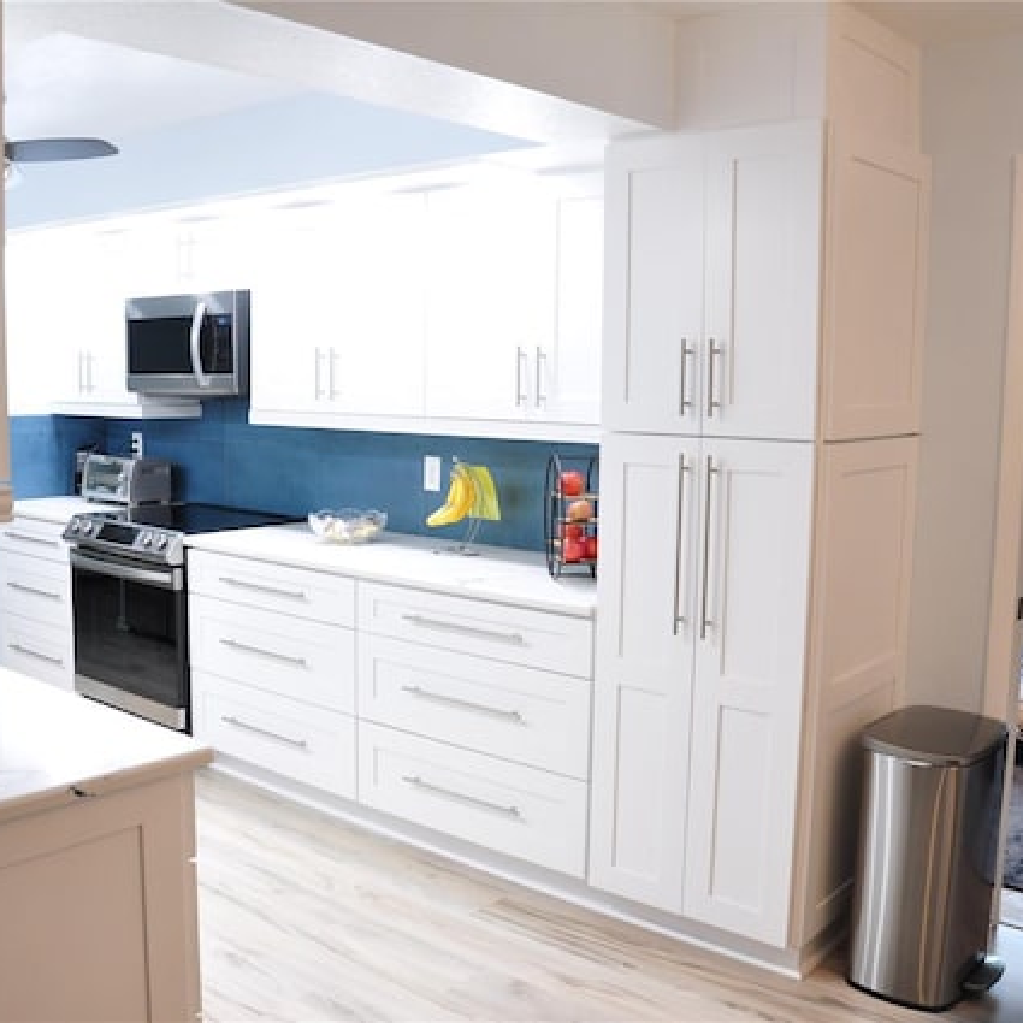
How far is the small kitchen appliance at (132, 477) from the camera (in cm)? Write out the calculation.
Edge pixels: (81, 477), (172, 485)
Physical size ≈ 40.8 cm
Size in the image = √((172 - 81)² + (485 - 477)²) = 91 px
Focal length ≈ 1210 px
Distance from the camera = focal length · physical size / size in the image = 1210 · 40.8 / 91 = 542.5 cm
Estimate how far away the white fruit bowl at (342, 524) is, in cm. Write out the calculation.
Edge pixels: (307, 524), (387, 524)
Physical size ≈ 28.5 cm
Size in the image = 387 - 307 = 80 px
Distance from the camera = focal length · physical size / size in the image = 1210 · 28.5 / 80 = 431.1 cm
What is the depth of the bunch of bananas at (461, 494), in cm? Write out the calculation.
Edge pixels: (426, 519), (500, 518)
Physical size ≈ 25.4 cm
Size in the image = √((500 - 426)² + (519 - 518)²) = 74 px
Distance from the camera = focal length · physical size / size in the image = 1210 · 25.4 / 74 = 415.3 cm
